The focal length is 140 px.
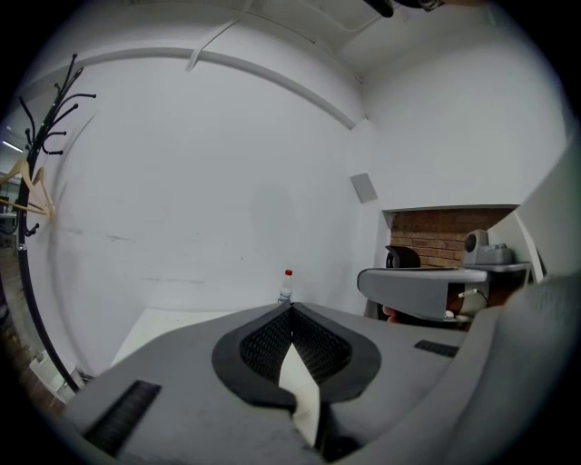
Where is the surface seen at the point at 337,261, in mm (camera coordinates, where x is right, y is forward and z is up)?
(328, 925, -210)

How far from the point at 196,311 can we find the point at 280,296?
408mm

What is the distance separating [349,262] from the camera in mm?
989

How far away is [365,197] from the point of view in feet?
3.298

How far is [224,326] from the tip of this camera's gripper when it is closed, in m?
0.066

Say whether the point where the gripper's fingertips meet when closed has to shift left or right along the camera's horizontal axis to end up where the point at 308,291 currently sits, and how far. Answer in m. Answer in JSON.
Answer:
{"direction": "right", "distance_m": 0.101}

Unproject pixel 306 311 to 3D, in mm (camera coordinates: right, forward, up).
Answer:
(12, 94, -60)

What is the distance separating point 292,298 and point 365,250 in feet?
2.136

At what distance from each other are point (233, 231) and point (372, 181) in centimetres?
100.5

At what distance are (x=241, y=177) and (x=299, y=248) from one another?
48.5 cm

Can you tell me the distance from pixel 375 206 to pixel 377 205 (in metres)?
0.016

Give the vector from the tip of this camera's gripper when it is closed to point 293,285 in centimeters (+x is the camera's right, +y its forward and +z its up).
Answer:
(0.9, 65.0, -26.1)

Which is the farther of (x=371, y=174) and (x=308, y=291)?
(x=371, y=174)

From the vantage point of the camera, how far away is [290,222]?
2.440 feet

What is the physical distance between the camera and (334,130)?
92.7 centimetres

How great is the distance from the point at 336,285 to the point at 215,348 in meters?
1.018

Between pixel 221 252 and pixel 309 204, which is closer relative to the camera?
pixel 221 252

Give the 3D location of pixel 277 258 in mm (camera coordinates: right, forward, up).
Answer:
(-70, 711, -143)

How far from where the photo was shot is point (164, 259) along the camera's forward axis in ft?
1.515

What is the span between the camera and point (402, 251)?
0.631m

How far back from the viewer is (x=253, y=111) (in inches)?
24.43

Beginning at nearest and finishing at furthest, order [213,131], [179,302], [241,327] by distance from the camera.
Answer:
[241,327], [179,302], [213,131]

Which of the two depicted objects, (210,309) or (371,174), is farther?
(371,174)

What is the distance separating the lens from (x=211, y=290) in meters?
0.556

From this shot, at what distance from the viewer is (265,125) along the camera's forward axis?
660mm

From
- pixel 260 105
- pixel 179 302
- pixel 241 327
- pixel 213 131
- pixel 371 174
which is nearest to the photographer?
pixel 241 327

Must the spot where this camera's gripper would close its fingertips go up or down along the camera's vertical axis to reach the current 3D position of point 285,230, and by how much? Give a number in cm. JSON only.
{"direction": "up", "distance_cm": 6.0}
